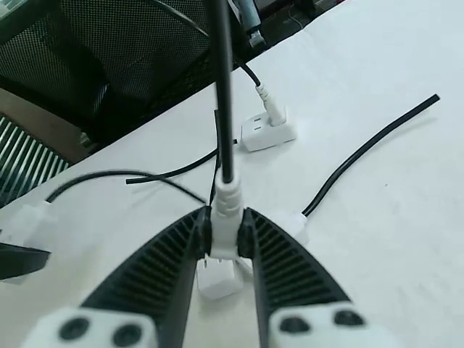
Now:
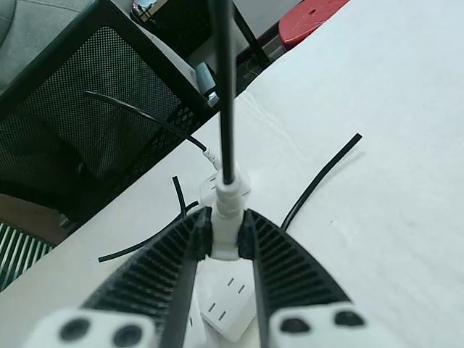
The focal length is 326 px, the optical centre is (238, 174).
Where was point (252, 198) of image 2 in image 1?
[298, 145]
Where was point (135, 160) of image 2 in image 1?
[164, 89]
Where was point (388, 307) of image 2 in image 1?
[435, 281]
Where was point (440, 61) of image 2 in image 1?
out of view
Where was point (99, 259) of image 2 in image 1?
[127, 181]
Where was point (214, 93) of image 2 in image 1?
[257, 32]
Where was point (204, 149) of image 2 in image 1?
[257, 84]
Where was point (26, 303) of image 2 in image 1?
[48, 210]
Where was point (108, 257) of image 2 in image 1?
[136, 180]
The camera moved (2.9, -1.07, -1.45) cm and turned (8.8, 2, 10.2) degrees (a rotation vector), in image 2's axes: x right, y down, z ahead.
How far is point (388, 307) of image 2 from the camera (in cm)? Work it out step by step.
Match in image 1: (435, 281)
Lens distortion: small
Without the rotation = (435, 281) rotated by (-8.8, -2, -10.2) degrees = (451, 298)
Disparity in x = 451 - 388 = 63 px
Pixels from centre = 451 - 238 = 213 px
Depth = (focal length * move right - pixels from centre * move ahead) / disparity = (326 * 2.9 - 213 * (-1.45)) / 63 = (945.4 - (-308.85)) / 63 = 1254.25 / 63 = 19.9 cm
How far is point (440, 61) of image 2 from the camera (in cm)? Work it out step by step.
Match in image 1: out of view, so can't triangulate
Estimated depth ≈ 29.0 cm
